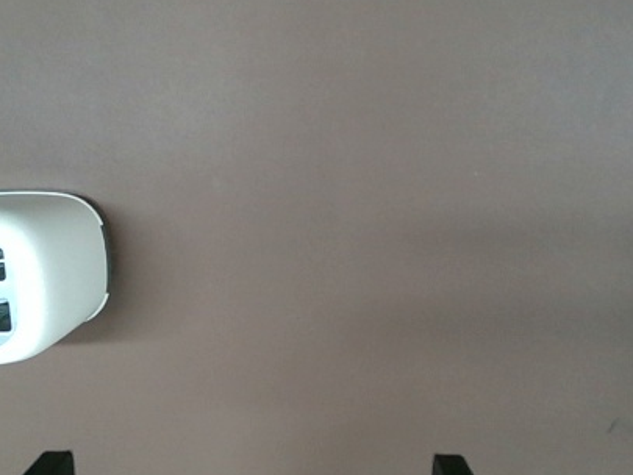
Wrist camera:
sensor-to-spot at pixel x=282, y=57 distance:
59.9 centimeters
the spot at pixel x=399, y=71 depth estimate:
60.4 centimeters
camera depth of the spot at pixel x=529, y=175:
62.1 centimeters
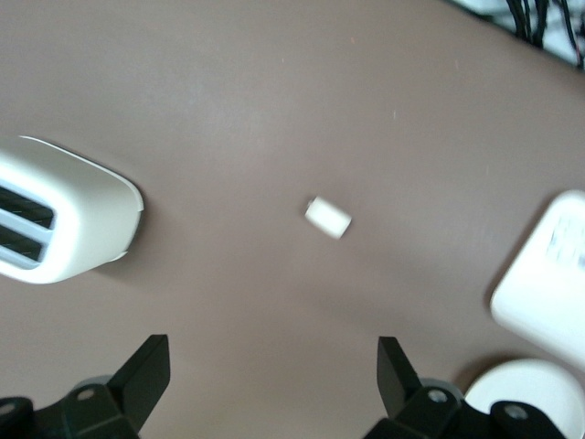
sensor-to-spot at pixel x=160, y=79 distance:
52.3 centimeters
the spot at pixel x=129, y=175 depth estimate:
54.3 centimeters
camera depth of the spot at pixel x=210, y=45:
51.5 centimeters
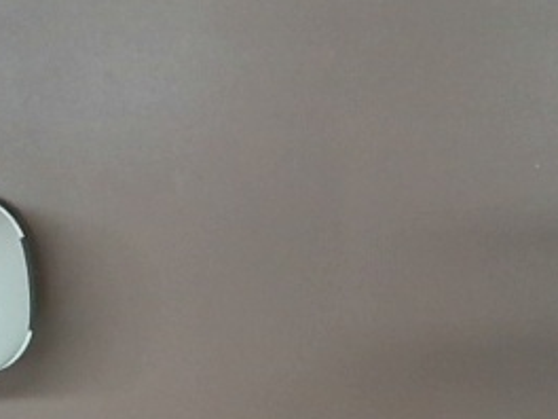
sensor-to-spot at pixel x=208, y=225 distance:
61.2 centimeters
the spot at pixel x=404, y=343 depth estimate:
61.7 centimeters
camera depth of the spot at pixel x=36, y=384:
62.6 centimeters
